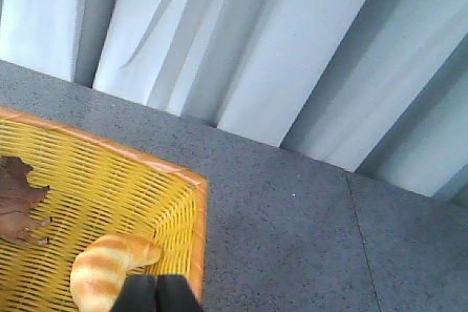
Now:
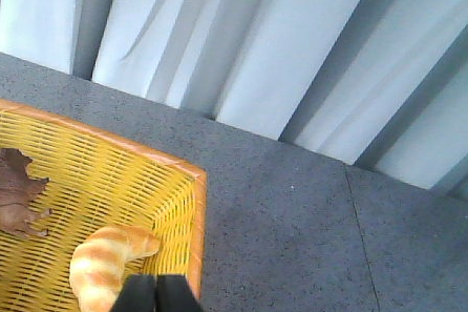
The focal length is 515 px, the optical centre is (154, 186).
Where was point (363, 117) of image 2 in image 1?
[364, 124]
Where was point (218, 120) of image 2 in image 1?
[219, 127]
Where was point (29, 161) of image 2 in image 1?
[30, 169]
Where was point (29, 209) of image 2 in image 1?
[30, 217]
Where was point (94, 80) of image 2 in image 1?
[96, 88]
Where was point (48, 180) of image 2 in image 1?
[49, 188]
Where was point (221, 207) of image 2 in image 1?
[223, 215]
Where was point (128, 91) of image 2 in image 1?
[129, 99]
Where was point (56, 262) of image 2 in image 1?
[56, 270]
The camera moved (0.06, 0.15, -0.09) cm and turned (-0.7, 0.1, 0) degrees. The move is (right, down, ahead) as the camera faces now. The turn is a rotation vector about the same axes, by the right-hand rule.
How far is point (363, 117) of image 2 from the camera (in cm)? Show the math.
In image 1: (364, 124)
Lens distortion: small
Corrected for the turn = (364, 124) rotated by (0.7, -0.1, 0) degrees = (363, 118)
Parallax in y = 118 - 117 = 1 px, too small to triangulate
Estimated depth ≈ 69.6 cm
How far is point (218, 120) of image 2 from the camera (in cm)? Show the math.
In image 1: (219, 127)
Lens distortion: small
Corrected for the turn = (219, 127) rotated by (0.7, -0.1, 0) degrees = (218, 121)
Parallax in y = 121 - 120 = 1 px, too small to triangulate
Estimated depth ≈ 73.9 cm
